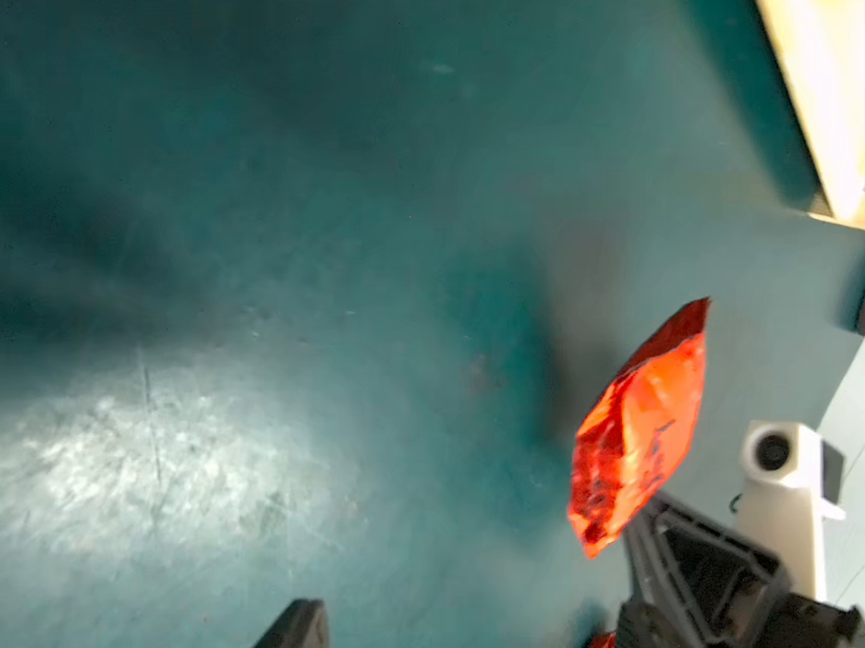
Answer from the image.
the red sachet @ x=631, y=446 len: 8 centimetres
